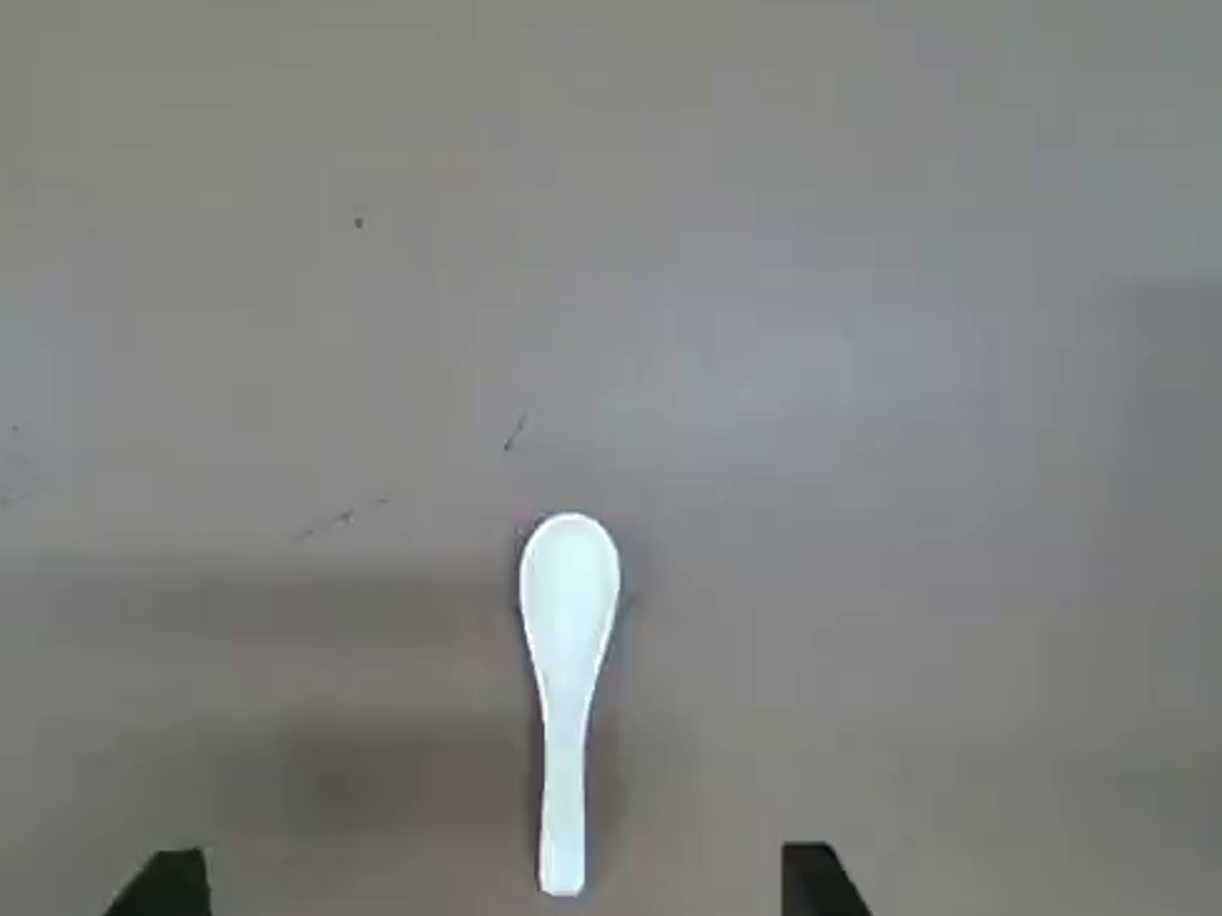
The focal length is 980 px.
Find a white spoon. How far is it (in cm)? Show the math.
Pixel: (568, 560)
Opposite edges: (569, 515), (569, 894)
Apparent span = 894 - 515 = 379 px
Real span ≈ 13.6 cm
Depth = focal length * real span / apparent span = 980 * 13.6 / 379 = 35.2 cm
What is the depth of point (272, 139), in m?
0.354
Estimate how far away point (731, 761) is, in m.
0.361
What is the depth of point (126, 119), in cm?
35.4
